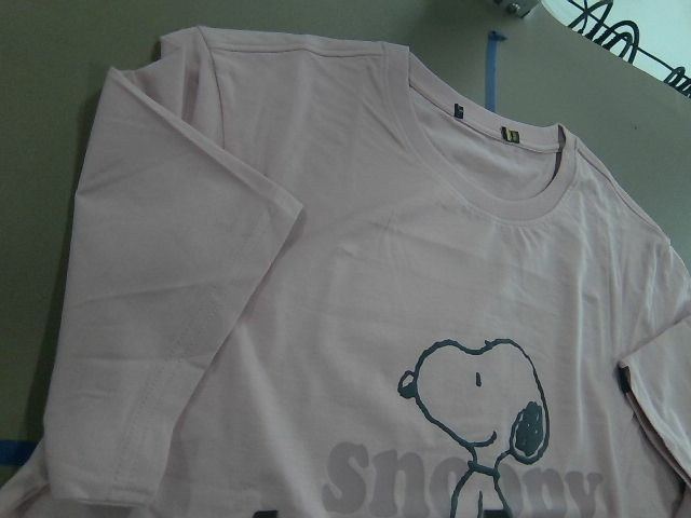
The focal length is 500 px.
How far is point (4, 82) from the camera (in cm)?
24.0
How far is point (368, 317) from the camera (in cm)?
30.0
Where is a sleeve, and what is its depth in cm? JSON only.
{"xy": [180, 227], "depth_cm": 26.2}
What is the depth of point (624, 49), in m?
0.592
